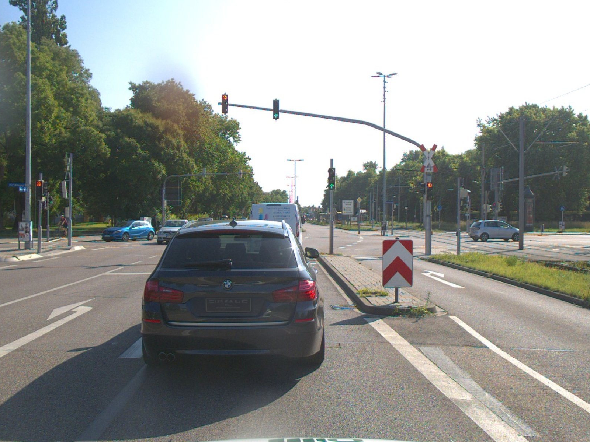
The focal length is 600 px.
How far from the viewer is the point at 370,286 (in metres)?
12.2

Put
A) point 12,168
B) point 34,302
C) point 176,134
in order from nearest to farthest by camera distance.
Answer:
point 34,302 → point 12,168 → point 176,134

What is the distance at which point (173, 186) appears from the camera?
210 ft

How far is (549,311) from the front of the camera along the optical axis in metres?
10.2

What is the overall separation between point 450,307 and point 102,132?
50.6m

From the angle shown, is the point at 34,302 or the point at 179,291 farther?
the point at 34,302

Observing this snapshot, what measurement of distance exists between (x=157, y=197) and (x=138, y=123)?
27.8ft

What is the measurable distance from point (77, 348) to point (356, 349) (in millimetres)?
3320

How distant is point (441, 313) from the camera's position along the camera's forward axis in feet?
31.0

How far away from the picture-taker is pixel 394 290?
11588mm

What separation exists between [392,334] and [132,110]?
211ft

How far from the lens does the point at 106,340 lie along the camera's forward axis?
24.3ft

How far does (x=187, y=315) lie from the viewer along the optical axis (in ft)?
17.1

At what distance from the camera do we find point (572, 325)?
352 inches

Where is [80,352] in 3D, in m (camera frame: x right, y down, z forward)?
(-2.45, 1.44, 6.78)

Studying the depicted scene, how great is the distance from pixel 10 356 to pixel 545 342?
6.52 m

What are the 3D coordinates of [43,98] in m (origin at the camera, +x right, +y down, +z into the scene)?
(-19.51, -9.04, 45.78)

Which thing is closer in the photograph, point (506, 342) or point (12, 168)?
point (506, 342)

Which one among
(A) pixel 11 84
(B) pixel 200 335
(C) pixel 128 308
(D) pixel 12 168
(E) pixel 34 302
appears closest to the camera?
(B) pixel 200 335

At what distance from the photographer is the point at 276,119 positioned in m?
26.6

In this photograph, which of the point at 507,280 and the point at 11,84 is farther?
the point at 11,84

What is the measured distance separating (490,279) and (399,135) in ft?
40.9

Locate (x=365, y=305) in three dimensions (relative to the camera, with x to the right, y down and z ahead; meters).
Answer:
(1.19, 1.36, 10.03)
